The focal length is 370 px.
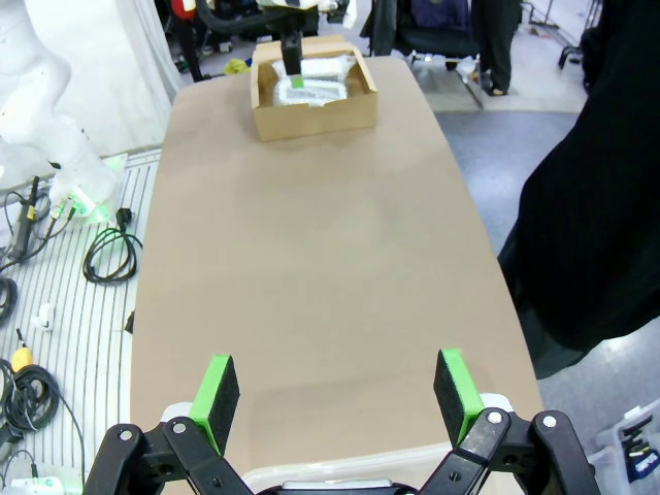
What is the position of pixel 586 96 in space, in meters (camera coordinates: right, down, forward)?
(2.042, -1.265, 2.317)

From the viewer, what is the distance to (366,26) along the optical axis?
6.732 feet

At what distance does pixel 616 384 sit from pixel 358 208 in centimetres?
153.3

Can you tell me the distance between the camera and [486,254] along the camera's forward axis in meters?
0.579

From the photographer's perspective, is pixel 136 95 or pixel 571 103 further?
pixel 571 103

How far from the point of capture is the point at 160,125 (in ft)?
6.121

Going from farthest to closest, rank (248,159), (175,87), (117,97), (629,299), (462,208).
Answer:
(175,87) > (117,97) > (248,159) > (462,208) > (629,299)

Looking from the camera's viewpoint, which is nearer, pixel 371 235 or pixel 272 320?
pixel 272 320

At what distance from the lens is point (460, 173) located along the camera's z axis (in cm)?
67.1

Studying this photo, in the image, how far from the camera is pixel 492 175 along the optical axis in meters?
1.876

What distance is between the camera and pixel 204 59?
2537 millimetres

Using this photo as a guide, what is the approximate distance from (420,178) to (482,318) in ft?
0.919

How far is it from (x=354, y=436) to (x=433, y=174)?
472 millimetres

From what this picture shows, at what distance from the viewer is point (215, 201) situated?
0.664 metres

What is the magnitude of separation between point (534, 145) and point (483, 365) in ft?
6.618

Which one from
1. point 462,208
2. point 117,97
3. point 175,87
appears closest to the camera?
point 462,208

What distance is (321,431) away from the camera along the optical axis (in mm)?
457

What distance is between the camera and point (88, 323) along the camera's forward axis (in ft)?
2.265

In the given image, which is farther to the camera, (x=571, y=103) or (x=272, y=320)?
(x=571, y=103)

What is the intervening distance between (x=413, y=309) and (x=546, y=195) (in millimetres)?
332

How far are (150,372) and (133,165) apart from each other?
0.661 m

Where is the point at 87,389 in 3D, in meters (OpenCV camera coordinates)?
(-0.492, 0.272, 0.617)

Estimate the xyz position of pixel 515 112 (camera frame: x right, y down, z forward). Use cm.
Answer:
(122.7, -94.3, 217.0)
